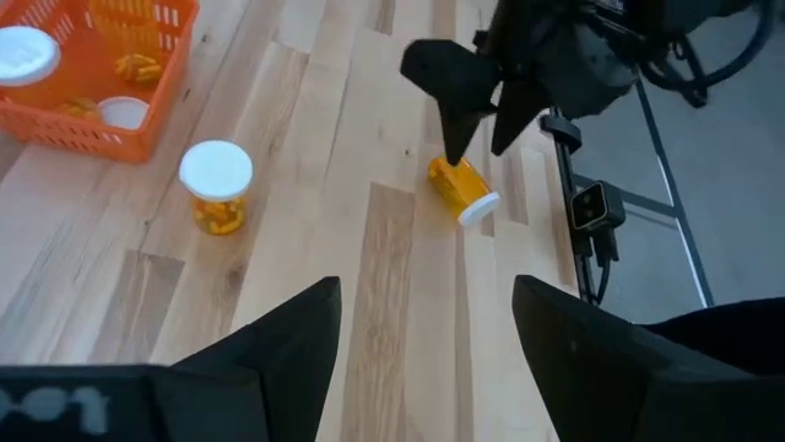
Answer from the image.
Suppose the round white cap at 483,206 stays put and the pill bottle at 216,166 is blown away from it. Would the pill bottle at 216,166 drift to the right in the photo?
No

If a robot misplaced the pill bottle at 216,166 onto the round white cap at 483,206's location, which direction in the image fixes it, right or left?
Left

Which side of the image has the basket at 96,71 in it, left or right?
Left

